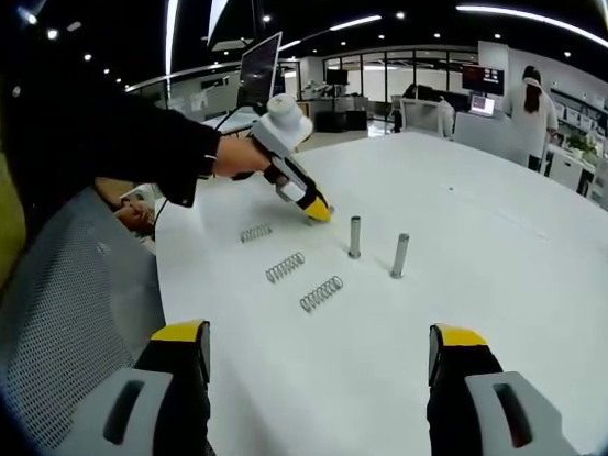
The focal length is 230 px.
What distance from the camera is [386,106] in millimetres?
4990

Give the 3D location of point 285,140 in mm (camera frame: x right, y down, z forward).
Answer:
(-26, -117, 293)

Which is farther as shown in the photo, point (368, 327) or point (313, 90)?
point (313, 90)

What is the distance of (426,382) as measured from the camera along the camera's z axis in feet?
0.485

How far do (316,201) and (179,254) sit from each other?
0.236 meters

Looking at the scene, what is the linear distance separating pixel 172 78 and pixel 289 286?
6449 millimetres

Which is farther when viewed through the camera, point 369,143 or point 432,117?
point 432,117

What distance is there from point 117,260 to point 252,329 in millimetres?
219

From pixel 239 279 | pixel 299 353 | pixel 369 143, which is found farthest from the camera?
pixel 369 143

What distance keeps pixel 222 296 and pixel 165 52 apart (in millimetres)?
6356

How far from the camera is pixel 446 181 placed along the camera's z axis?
1.614ft

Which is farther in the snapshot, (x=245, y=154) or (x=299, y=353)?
(x=245, y=154)

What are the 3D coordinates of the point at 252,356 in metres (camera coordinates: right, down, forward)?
(-0.050, 0.122, 0.193)

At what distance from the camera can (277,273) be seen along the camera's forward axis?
28.9cm

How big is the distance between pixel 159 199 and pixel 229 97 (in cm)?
542.2

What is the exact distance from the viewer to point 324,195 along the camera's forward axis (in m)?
0.465

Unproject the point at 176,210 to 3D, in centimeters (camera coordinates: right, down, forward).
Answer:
(-29.3, -3.9, 47.6)

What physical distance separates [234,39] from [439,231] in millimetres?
5569

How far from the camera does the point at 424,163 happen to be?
609 millimetres

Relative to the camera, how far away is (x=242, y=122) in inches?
22.46

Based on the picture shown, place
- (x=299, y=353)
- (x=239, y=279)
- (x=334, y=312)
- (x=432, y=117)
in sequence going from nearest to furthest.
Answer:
(x=299, y=353) → (x=334, y=312) → (x=239, y=279) → (x=432, y=117)

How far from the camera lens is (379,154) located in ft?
2.266

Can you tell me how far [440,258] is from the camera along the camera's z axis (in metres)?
0.276
